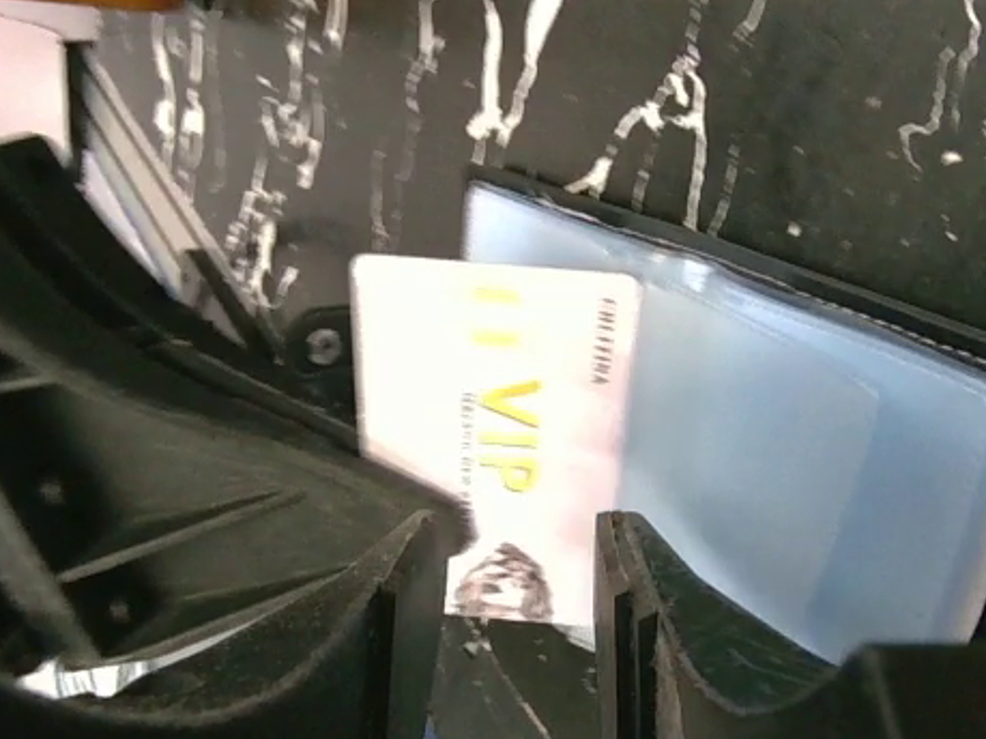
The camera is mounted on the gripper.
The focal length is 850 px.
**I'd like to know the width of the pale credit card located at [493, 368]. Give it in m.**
0.054 m or so.

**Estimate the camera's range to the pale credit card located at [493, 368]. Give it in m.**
Looks like 0.166 m.

